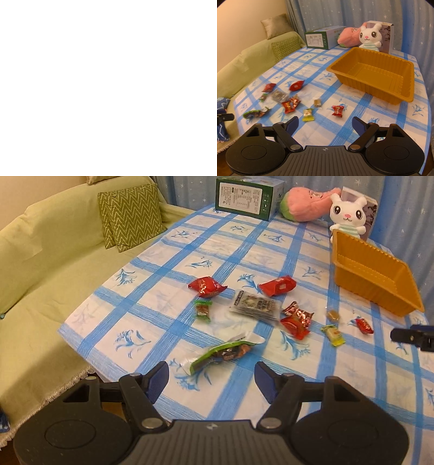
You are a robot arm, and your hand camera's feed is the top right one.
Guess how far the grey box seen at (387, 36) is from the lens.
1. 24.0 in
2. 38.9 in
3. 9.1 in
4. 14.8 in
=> 4
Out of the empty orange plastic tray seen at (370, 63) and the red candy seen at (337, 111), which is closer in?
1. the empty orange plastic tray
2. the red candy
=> 2
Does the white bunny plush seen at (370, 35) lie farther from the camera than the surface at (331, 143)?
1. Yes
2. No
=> 1
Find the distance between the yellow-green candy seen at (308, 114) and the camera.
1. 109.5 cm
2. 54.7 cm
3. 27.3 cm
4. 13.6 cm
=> 3
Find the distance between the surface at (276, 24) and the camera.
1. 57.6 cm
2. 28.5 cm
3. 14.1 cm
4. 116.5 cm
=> 4
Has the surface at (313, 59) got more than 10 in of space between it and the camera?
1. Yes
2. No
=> 1
